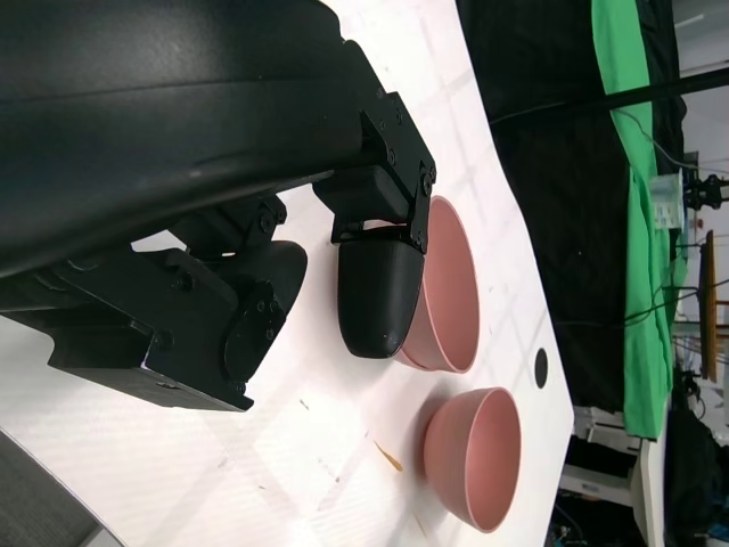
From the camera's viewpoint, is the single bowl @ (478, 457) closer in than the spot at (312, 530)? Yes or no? no
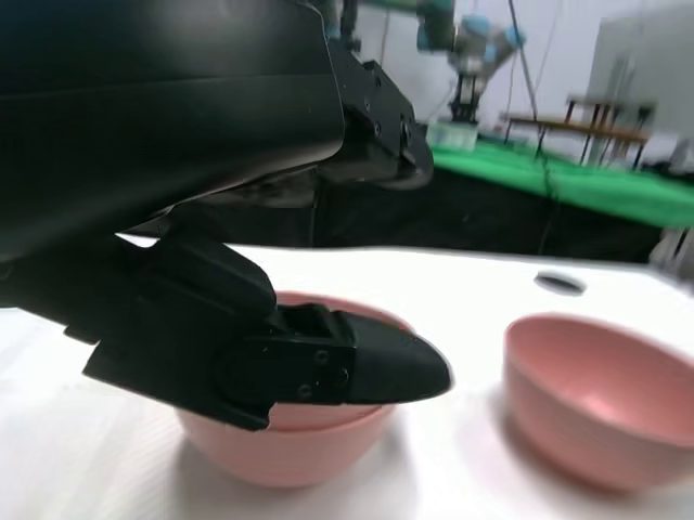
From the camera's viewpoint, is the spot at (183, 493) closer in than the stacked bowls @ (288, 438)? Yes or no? no
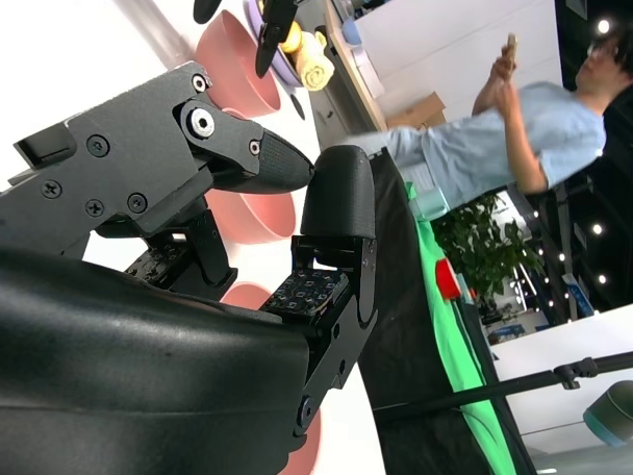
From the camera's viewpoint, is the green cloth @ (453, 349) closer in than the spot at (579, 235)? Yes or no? yes
